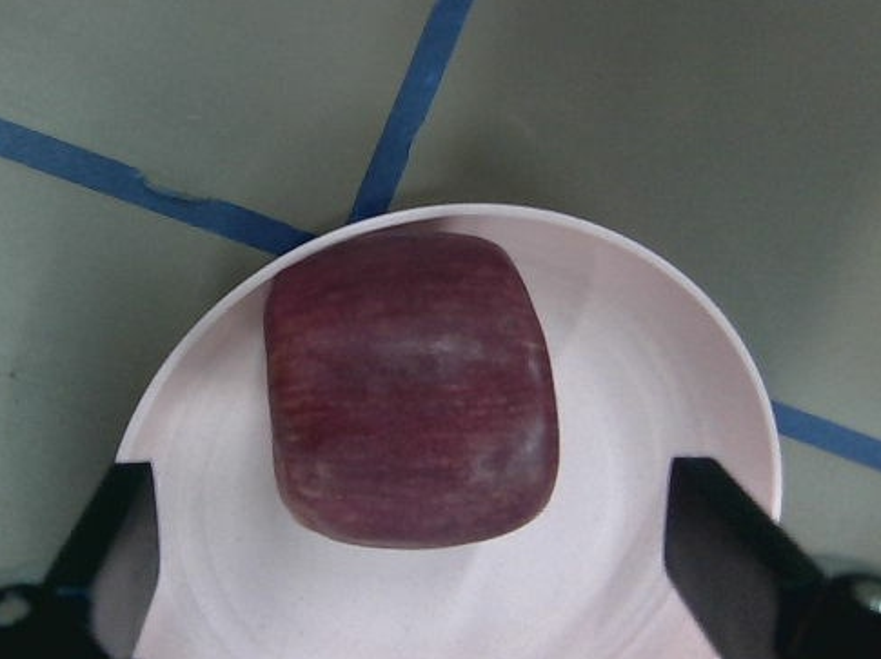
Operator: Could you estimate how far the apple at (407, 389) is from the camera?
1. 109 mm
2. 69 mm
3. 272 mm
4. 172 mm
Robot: 4
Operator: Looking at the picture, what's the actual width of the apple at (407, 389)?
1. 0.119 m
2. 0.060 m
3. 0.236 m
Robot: 2
